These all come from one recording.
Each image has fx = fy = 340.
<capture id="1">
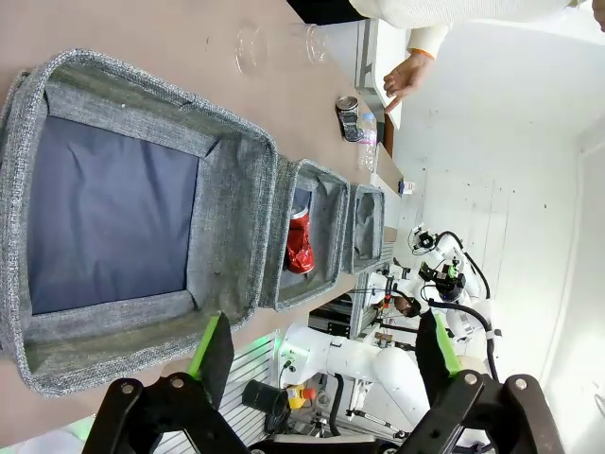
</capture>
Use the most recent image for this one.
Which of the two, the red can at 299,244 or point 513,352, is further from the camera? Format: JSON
{"estimate": "point 513,352"}

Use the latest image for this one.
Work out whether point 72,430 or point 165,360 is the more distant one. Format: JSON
{"estimate": "point 72,430"}

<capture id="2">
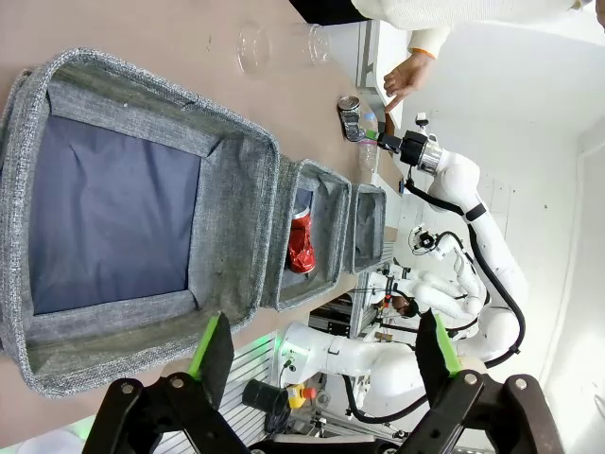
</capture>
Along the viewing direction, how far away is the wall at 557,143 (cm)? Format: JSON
{"estimate_cm": 297.9}

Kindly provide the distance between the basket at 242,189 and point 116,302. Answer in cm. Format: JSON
{"estimate_cm": 19.4}

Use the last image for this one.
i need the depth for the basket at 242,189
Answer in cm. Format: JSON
{"estimate_cm": 40.1}

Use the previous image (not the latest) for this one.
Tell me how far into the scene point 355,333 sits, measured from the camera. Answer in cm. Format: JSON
{"estimate_cm": 207.7}

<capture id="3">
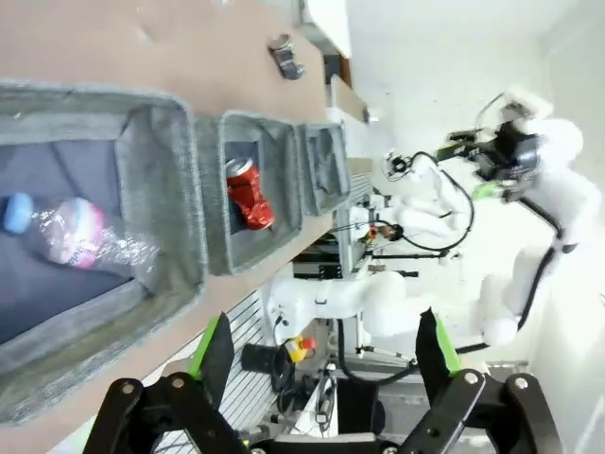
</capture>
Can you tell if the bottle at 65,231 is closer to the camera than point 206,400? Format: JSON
{"estimate": false}

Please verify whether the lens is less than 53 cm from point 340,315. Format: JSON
{"estimate": false}

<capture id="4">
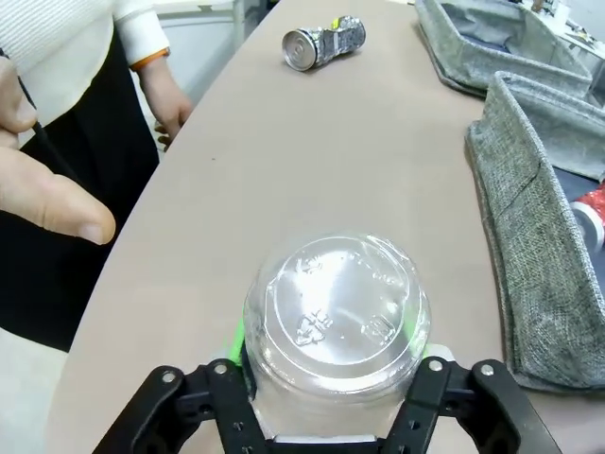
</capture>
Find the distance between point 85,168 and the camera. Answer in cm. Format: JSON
{"estimate_cm": 28.2}

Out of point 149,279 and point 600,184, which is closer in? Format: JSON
{"estimate": "point 149,279"}

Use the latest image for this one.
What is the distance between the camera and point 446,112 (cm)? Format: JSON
{"estimate_cm": 34.8}

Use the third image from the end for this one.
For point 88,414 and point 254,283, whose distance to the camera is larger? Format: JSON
{"estimate": "point 254,283"}

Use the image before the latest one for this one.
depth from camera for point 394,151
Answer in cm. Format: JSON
{"estimate_cm": 359.6}

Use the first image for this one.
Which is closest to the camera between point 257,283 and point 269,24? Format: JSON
{"estimate": "point 257,283"}

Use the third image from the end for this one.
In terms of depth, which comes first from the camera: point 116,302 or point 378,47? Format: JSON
{"estimate": "point 116,302"}

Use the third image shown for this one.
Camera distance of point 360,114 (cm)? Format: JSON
{"estimate_cm": 259.5}

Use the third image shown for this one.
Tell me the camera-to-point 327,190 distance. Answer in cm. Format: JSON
{"estimate_cm": 101.9}

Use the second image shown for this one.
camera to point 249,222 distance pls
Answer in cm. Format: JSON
{"estimate_cm": 39.9}

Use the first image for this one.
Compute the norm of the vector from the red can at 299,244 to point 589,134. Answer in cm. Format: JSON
{"estimate_cm": 386.3}

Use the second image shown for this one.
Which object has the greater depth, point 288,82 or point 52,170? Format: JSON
{"estimate": "point 288,82"}

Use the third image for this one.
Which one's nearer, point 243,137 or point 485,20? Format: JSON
{"estimate": "point 243,137"}

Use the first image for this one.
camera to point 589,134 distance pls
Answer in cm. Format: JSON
{"estimate_cm": 266.7}

